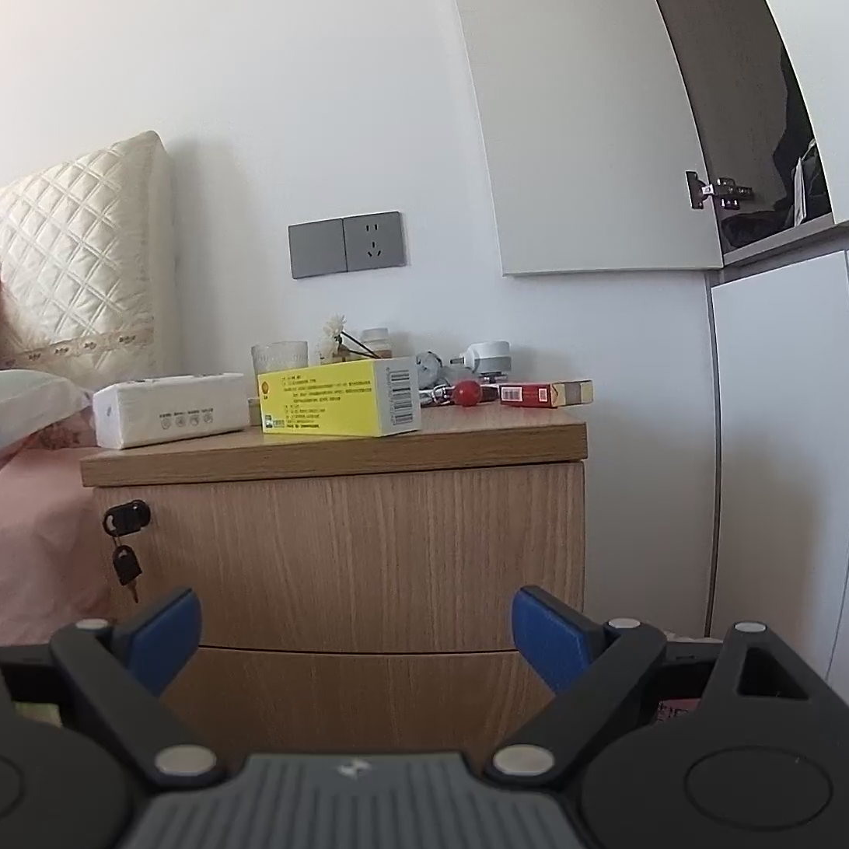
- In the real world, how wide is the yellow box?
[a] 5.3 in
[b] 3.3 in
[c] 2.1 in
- c
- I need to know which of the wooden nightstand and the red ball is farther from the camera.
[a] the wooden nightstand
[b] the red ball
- b
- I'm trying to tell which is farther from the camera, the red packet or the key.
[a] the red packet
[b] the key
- a
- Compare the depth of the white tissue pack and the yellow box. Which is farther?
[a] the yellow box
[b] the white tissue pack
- b
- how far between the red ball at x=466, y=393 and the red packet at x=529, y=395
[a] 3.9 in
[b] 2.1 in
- a
